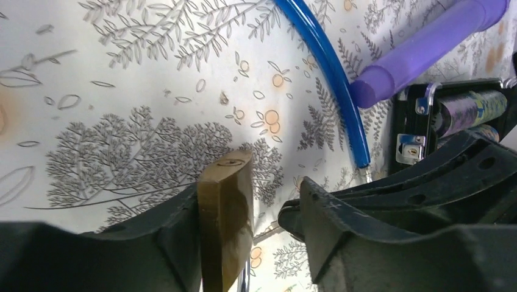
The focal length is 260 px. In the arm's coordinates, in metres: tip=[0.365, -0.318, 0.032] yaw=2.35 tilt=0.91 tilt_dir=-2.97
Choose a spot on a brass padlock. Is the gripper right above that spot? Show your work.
Brass padlock: pixel (224, 222)
Going straight down, the gripper lands at: (237, 174)
Error right in the picture: about -0.037 m
Error up in the picture: about -0.003 m
Picture right, in the arm's axes = (cos(yaw), sin(yaw)) = (cos(2.35), sin(2.35)) = (-0.703, 0.711)
Picture up, in the arm's axes = (-sin(yaw), cos(yaw)) = (-0.711, -0.703)
Move = error right * picture right + error up * picture up = -0.037 * (-0.703, 0.711) + (-0.003) * (-0.711, -0.703) = (0.028, -0.024) m
Goal = tip + move = (0.365, -0.318) + (0.028, -0.024) = (0.393, -0.342) m
Distance to move = sqrt(0.028^2 + (-0.024)^2) = 0.037 m
Lined up (within 0.02 m)? 0.037 >= 0.02, so no
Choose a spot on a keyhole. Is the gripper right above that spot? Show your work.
Keyhole: pixel (231, 162)
Going straight down, the gripper lands at: (237, 174)
Error right in the picture: about -0.019 m
Error up in the picture: about 0.015 m
Picture right, in the arm's axes = (cos(yaw), sin(yaw)) = (cos(2.35), sin(2.35)) = (-0.703, 0.711)
Picture up, in the arm's axes = (-sin(yaw), cos(yaw)) = (-0.711, -0.703)
Move = error right * picture right + error up * picture up = -0.019 * (-0.703, 0.711) + 0.015 * (-0.711, -0.703) = (0.003, -0.024) m
Goal = tip + move = (0.365, -0.318) + (0.003, -0.024) = (0.368, -0.342) m
Distance to move = sqrt(0.003^2 + (-0.024)^2) = 0.024 m
Lined up (within 0.02 m)? 0.024 >= 0.02, so no
